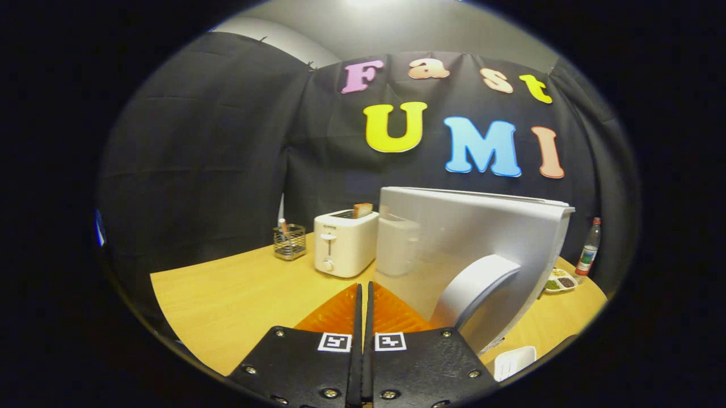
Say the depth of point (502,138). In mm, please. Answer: About 589 mm from the camera.
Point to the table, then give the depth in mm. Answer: (227,300), 241 mm
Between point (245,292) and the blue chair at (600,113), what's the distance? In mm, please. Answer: There isn't a blue chair in this view.
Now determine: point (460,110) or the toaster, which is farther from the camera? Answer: Point (460,110), it's more distant.
